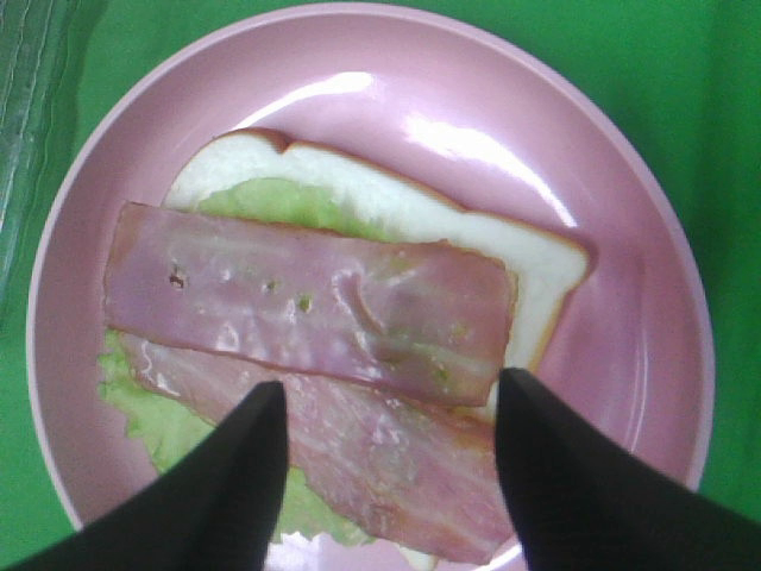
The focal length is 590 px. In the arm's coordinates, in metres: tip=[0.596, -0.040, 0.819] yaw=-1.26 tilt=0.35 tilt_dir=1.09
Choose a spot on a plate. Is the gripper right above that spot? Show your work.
Plate: at (416, 92)
Where the gripper would land: (420, 352)
Gap right in the picture ~ -0.007 m
Gap up in the picture ~ 0.077 m
Picture right, in the arm's axes = (cos(yaw), sin(yaw)) = (cos(-1.26), sin(-1.26)) = (0.306, -0.952)
Picture up, in the arm's axes = (-sin(yaw), cos(yaw)) = (0.952, 0.306)
Move = gap right * picture right + gap up * picture up = -0.007 * (0.306, -0.952) + 0.077 * (0.952, 0.306) = (0.071, 0.030) m
Target = tip + move = (0.596, -0.040) + (0.071, 0.030) = (0.667, -0.010) m
Length of the move = sqrt(0.071**2 + 0.030**2) = 0.077 m
Lined up (within 0.02 m)? 0.077 >= 0.02, so no
